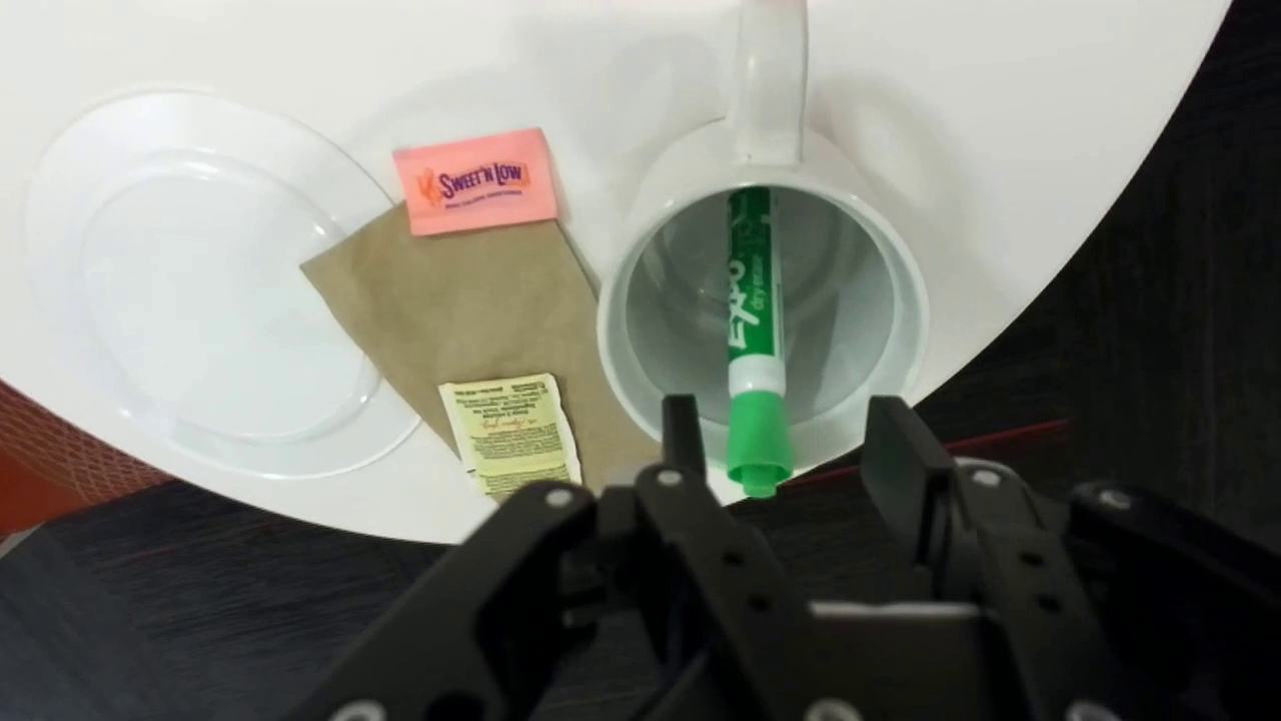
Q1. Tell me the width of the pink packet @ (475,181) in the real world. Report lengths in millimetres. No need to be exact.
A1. 35 mm.

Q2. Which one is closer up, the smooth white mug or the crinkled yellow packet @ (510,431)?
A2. The smooth white mug.

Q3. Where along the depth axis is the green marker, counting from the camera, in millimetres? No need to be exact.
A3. 219 mm.

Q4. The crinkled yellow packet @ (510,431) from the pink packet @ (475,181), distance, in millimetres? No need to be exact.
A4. 117 mm.

